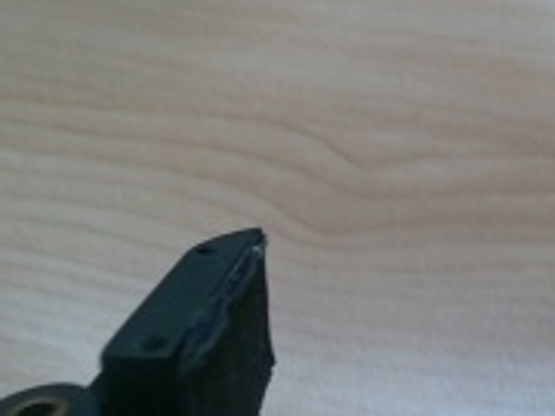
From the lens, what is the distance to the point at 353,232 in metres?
0.180

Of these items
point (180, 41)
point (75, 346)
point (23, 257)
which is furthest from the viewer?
point (180, 41)

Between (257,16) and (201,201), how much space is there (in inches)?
3.37

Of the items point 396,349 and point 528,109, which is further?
point 528,109

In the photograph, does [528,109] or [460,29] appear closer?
[528,109]

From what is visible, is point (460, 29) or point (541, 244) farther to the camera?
point (460, 29)

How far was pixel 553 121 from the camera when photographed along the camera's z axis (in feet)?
0.612

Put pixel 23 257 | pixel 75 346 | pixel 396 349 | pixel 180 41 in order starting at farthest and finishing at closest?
pixel 180 41 → pixel 23 257 → pixel 75 346 → pixel 396 349

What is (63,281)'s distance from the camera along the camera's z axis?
194 millimetres

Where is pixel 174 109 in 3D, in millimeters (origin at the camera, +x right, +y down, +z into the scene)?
(-32, -32, 229)

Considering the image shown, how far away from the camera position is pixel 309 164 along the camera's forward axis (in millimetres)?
199

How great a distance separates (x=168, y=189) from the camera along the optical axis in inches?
8.14

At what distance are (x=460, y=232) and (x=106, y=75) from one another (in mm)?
140

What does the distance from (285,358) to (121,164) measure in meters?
0.089

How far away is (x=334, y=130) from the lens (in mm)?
205

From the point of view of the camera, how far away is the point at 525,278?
0.157 meters

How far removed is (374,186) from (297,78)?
0.055 metres

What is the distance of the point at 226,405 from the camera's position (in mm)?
80

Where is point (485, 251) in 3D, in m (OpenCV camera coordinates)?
(0.053, 0.011, 0.165)

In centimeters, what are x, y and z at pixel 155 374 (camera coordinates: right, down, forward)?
(-1.2, 1.7, 6.9)

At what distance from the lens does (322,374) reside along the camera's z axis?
156 mm

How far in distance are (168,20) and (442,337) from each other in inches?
6.53

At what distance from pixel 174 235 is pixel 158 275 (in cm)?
1.3
